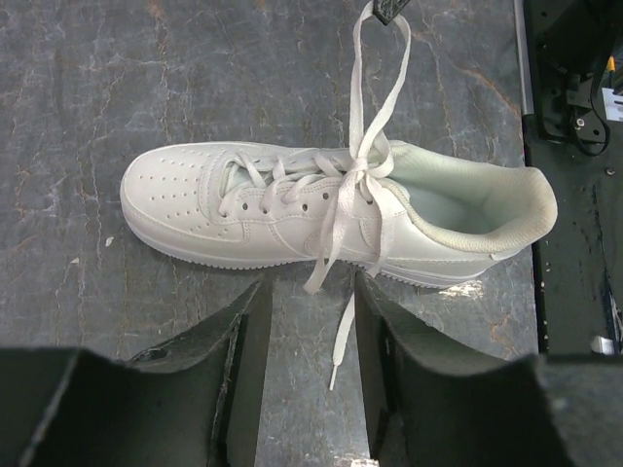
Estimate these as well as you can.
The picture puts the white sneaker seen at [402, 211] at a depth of 21 centimeters.
